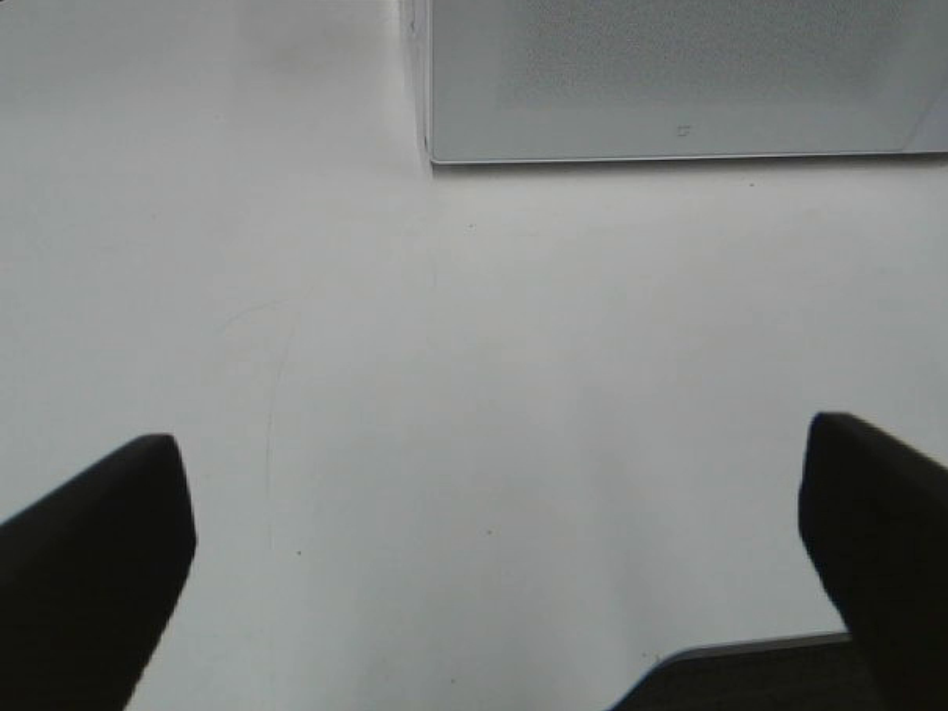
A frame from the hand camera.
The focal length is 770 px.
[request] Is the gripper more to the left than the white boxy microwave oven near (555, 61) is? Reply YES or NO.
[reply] YES
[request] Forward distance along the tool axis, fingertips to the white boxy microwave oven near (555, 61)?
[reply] 39.1 centimetres
